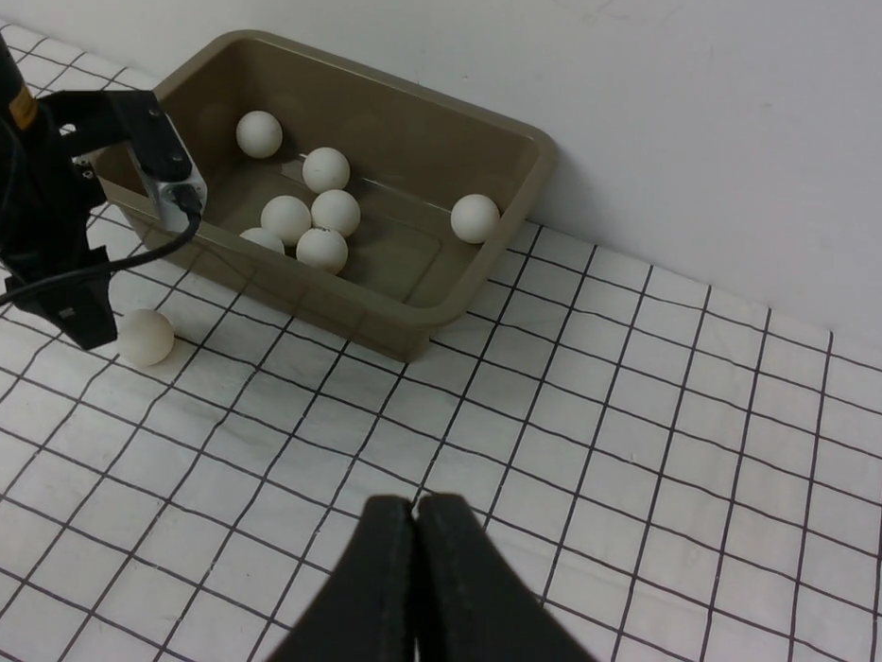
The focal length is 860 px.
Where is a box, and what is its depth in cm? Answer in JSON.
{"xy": [433, 149], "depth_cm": 70.4}
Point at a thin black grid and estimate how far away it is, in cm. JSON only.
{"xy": [383, 365], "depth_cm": 62.7}
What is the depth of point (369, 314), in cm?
55.8
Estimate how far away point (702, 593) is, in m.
0.53
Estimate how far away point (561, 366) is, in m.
0.64
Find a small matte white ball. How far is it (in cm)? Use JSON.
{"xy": [475, 211], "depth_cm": 68.4}
